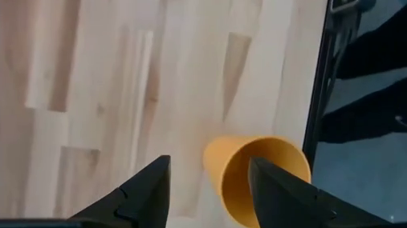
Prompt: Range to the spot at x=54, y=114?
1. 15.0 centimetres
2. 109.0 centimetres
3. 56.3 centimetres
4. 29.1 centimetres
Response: 4

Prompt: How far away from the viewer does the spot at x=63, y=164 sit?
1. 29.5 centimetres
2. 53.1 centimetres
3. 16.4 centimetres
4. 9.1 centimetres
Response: 1

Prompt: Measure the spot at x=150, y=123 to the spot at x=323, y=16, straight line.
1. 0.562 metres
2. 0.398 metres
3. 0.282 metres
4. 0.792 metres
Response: 3

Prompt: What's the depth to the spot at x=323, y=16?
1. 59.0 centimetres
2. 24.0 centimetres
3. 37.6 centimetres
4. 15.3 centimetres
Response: 3

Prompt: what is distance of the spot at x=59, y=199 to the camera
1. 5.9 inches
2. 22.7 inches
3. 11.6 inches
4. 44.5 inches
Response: 3

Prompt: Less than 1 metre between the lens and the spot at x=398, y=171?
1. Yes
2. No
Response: 2

